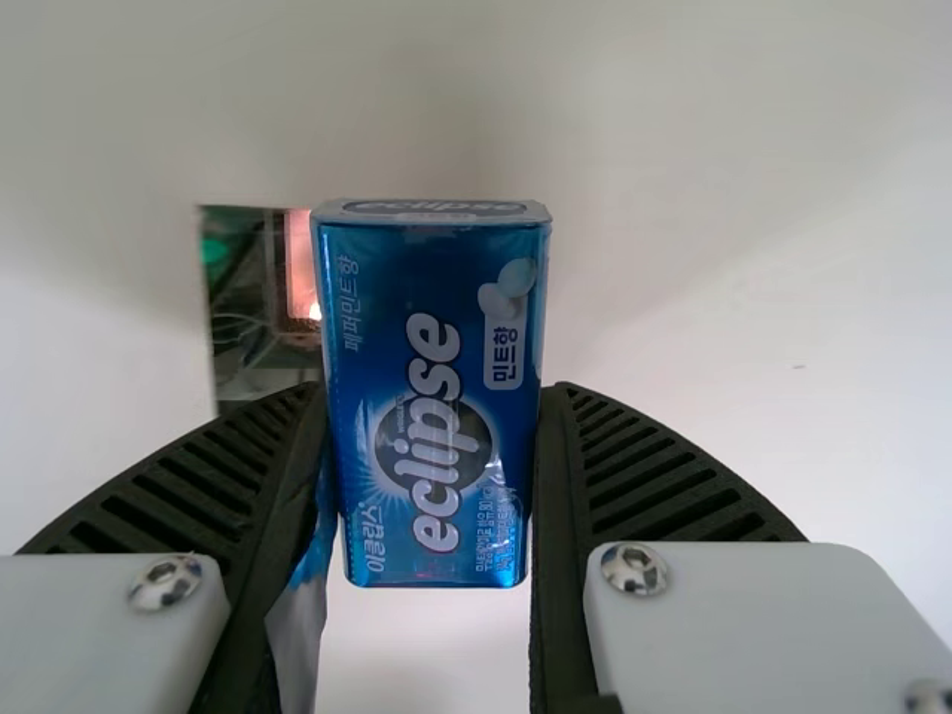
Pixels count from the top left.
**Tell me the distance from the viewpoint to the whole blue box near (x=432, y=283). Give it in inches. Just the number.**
3.7

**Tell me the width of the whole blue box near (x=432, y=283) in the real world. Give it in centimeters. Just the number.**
3.8

